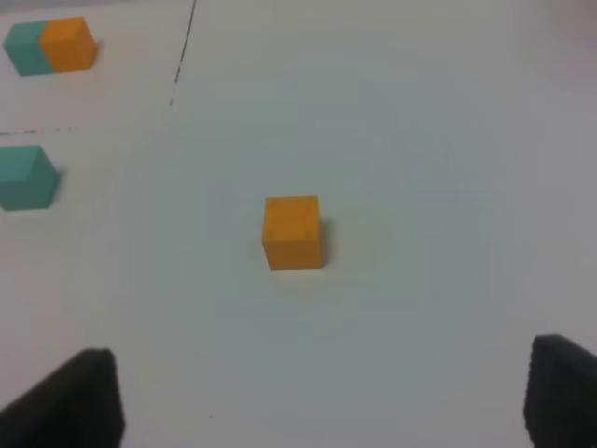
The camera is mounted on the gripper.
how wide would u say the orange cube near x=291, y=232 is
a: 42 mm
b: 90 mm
a

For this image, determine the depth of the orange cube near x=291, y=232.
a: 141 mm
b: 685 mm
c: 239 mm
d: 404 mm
d

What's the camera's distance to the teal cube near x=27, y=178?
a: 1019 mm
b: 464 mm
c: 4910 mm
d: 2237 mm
b

